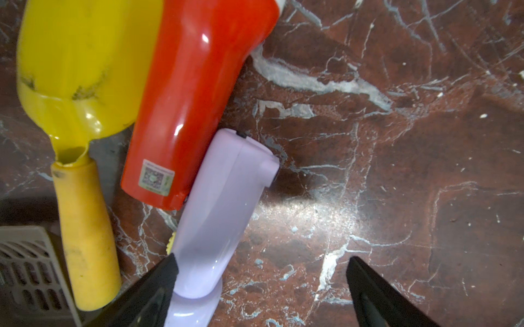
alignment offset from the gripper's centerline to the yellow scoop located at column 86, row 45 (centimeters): 7.9 to the left, 9.5 up
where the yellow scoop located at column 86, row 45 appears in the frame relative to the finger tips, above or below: above
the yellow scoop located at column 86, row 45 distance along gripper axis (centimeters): 3.4
